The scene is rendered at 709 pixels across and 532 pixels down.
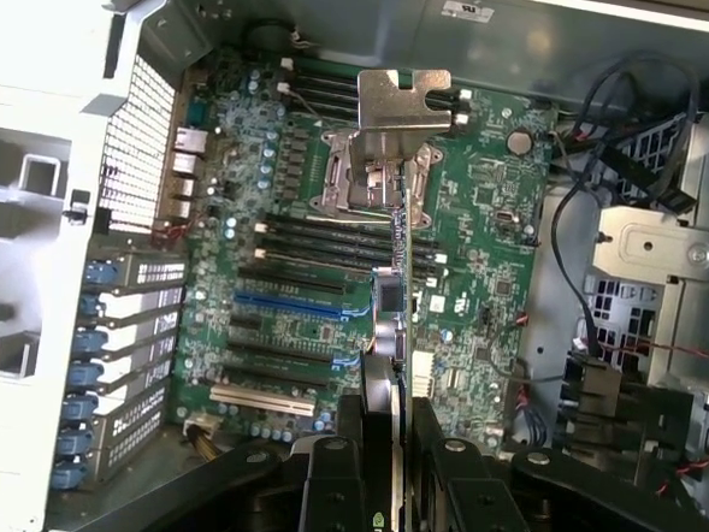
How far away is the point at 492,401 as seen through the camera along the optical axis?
1.322 ft

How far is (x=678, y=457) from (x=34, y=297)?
51.7 centimetres

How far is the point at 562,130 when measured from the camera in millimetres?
403

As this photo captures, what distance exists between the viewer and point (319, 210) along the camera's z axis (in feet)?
1.297

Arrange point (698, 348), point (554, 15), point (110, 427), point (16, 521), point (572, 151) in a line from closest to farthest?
1. point (16, 521)
2. point (554, 15)
3. point (110, 427)
4. point (698, 348)
5. point (572, 151)

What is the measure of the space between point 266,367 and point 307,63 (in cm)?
25.5

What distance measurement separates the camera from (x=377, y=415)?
0.140 meters

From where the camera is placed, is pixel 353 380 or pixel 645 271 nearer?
pixel 645 271

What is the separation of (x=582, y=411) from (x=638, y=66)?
23.7cm

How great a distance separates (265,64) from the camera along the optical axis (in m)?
0.394

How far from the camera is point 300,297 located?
39.7 centimetres

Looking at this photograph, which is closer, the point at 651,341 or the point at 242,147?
the point at 651,341

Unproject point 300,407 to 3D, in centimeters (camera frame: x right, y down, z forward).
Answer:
(-4.4, 11.6, 38.9)

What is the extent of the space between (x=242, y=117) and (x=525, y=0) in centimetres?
23.4

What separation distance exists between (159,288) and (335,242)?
0.460 feet

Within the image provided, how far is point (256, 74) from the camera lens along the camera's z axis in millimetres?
394

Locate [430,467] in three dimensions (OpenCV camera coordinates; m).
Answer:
(0.017, 0.046, 0.109)

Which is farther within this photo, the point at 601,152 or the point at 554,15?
the point at 601,152

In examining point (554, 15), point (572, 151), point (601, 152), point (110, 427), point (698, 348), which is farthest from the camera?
point (572, 151)

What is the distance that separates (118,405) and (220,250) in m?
0.142

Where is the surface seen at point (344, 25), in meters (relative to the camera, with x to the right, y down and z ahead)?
(-0.007, -0.172, 0.339)

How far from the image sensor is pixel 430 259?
394mm

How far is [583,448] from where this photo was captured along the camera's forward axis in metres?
0.332
